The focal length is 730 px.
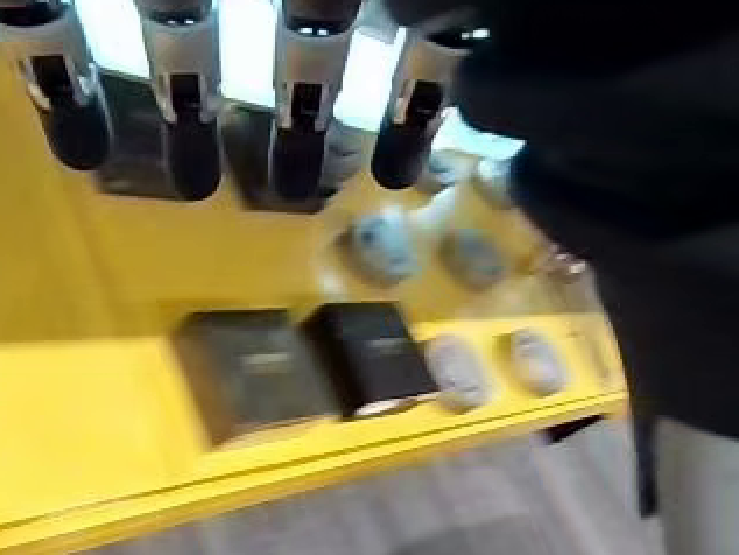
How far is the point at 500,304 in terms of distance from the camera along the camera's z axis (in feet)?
3.012

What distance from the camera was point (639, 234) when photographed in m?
0.073

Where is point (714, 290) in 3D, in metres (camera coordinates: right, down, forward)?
(0.030, 0.001, 0.072)

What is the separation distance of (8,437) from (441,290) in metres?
0.544

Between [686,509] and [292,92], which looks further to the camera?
[292,92]

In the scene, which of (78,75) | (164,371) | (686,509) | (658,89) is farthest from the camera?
(164,371)

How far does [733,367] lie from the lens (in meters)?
0.077

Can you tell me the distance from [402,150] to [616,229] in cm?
9.5

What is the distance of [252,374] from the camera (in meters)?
0.545

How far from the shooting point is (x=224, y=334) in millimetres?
561

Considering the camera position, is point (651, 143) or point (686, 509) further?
point (686, 509)

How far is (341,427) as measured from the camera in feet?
1.945

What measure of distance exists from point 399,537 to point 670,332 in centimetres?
87.0

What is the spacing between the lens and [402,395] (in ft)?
2.085

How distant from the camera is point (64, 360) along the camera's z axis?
1.563ft

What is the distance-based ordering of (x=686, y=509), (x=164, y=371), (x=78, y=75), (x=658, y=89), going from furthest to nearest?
(x=164, y=371) → (x=78, y=75) → (x=686, y=509) → (x=658, y=89)

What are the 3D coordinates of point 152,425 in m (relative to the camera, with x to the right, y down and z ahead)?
(-0.154, 0.105, 0.495)

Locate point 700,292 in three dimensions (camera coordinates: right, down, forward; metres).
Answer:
(0.029, 0.002, 0.073)

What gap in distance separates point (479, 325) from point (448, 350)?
10.7cm

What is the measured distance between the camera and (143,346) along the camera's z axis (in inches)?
20.94

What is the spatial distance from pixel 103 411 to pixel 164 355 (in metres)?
0.079

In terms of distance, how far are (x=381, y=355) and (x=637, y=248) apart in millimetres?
583
